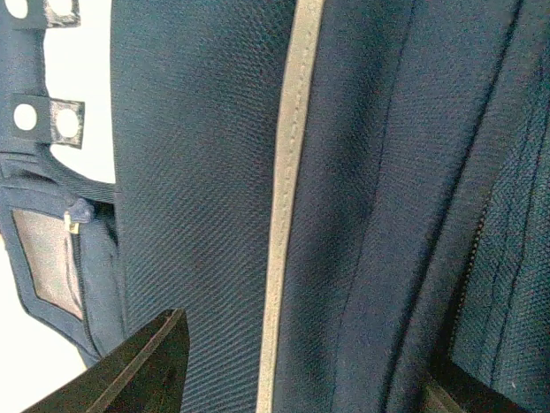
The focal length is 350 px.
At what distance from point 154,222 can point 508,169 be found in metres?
0.124

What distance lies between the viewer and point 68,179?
186 millimetres

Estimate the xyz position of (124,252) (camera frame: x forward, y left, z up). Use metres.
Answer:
(0.159, 0.070, -0.021)

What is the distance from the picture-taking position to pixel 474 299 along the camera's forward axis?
8.4 centimetres

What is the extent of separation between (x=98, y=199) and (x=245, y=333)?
10.7 cm

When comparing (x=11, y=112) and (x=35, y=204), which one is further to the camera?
(x=35, y=204)

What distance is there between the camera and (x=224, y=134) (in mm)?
118

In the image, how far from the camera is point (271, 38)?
0.337 feet

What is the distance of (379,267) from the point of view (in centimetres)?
8.7

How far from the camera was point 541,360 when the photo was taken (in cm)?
7.9

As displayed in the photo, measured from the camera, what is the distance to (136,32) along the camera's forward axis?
0.131 metres

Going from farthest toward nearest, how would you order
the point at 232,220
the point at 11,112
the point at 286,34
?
the point at 11,112 > the point at 232,220 > the point at 286,34

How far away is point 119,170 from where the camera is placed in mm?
151

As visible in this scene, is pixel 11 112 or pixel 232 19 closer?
pixel 232 19

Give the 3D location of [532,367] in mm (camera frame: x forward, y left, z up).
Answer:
(79, -59, -37)

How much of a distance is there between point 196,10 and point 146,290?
0.116m

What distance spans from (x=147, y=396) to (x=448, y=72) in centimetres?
9.1

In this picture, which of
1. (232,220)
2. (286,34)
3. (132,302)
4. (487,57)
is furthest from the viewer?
(132,302)

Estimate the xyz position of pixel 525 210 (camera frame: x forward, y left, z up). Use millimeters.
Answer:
(76, -55, -1)

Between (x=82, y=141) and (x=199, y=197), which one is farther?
(x=82, y=141)

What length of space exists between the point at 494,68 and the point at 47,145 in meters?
0.213

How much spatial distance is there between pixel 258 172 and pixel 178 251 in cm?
5.1

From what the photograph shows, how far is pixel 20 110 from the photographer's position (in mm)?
196
